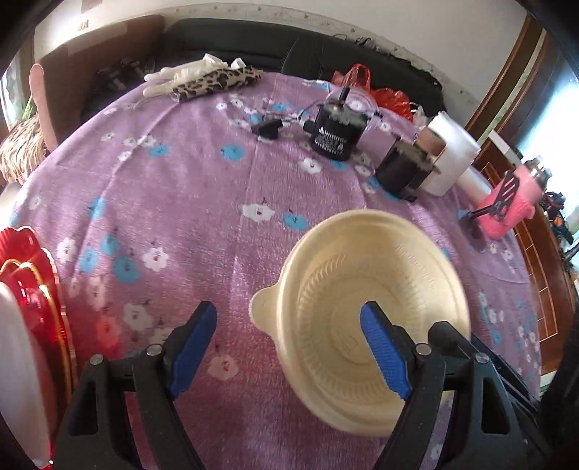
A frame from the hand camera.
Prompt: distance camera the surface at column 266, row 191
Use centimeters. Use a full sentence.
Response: In this image, the depth of the surface at column 266, row 191 is roughly 19.7 centimeters.

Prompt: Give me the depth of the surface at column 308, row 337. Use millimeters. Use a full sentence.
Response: In this image, the depth of the surface at column 308, row 337 is roughly 139 millimeters.

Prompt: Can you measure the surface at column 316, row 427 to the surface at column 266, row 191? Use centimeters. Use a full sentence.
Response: The surface at column 266, row 191 lies at a distance from the surface at column 316, row 427 of about 19.3 centimeters.

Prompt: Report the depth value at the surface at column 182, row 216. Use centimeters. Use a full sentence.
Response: Looking through the camera, the surface at column 182, row 216 is about 16.2 centimeters away.

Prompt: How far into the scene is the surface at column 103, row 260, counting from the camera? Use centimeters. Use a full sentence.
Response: The depth of the surface at column 103, row 260 is 12.4 centimeters.

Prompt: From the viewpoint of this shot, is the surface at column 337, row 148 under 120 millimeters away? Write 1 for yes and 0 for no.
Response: 0

